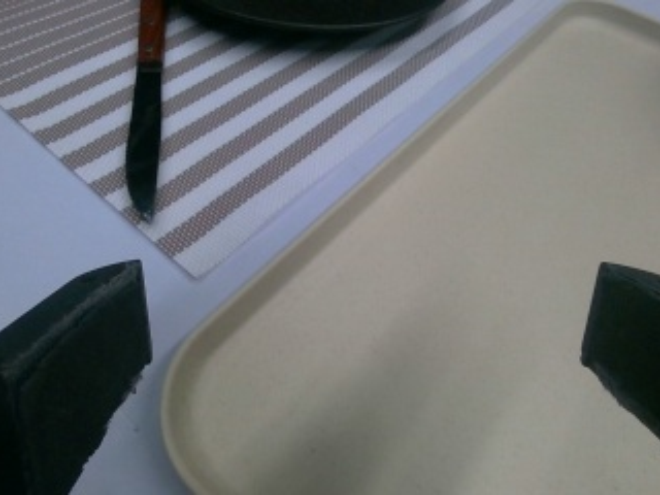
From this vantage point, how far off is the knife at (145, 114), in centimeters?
~21.3 centimeters.
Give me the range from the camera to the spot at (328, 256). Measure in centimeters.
~18.2 centimeters.
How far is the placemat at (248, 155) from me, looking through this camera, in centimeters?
~21.4 centimeters.
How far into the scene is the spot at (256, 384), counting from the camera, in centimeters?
~15.2 centimeters.
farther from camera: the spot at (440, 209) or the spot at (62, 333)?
The spot at (440, 209).
